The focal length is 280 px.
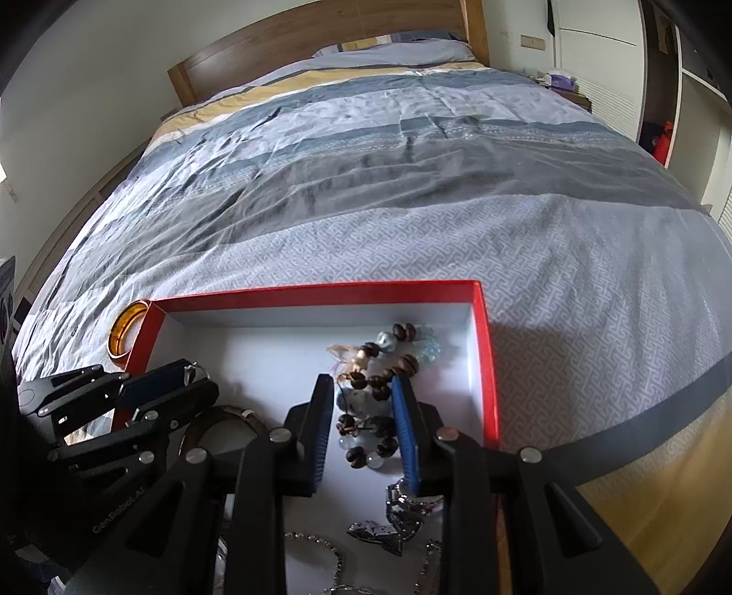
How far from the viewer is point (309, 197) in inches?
10.26

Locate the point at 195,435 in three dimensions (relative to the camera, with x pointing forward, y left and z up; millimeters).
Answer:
(134, 100, -76)

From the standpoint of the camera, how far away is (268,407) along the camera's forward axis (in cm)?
14.3

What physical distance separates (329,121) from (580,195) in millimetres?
444

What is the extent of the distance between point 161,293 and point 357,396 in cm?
23.6

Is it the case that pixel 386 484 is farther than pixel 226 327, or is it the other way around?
pixel 226 327

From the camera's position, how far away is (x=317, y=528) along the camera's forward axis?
103mm

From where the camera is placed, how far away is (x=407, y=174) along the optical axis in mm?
249

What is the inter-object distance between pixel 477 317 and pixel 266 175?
13.12 inches

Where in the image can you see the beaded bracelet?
(389, 362)

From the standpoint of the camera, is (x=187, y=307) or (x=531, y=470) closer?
(x=531, y=470)

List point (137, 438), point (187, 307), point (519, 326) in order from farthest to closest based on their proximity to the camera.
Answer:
point (187, 307)
point (519, 326)
point (137, 438)

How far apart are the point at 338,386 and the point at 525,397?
0.095 meters

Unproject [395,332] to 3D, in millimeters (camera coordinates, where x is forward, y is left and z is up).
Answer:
(143, -17, -13)

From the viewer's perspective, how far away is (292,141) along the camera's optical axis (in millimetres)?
411

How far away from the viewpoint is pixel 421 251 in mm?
177

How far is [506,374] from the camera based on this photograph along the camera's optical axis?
0.408 feet

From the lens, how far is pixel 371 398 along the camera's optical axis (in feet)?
0.408
